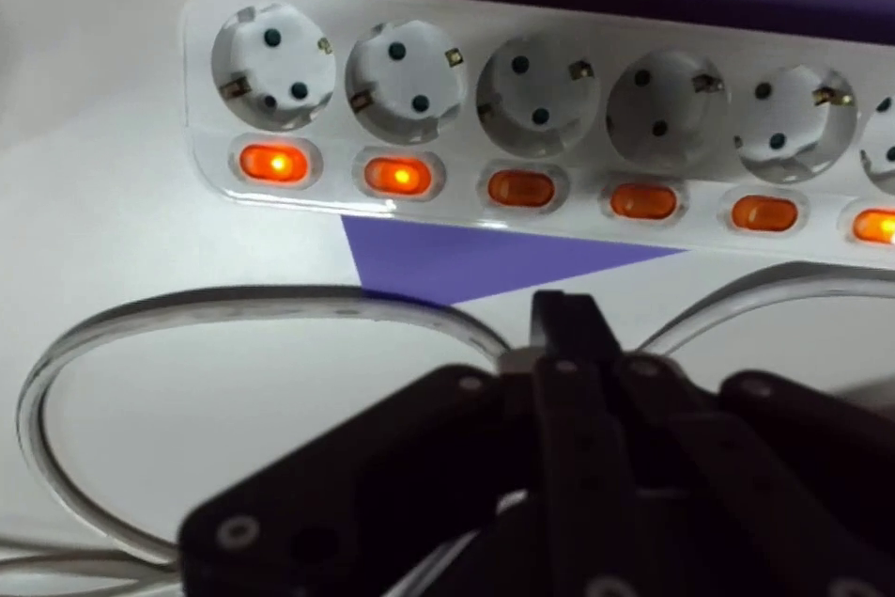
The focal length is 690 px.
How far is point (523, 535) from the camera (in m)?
0.088
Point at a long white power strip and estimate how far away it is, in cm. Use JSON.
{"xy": [428, 109], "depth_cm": 23.9}
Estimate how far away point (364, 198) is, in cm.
23.5
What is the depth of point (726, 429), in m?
0.101
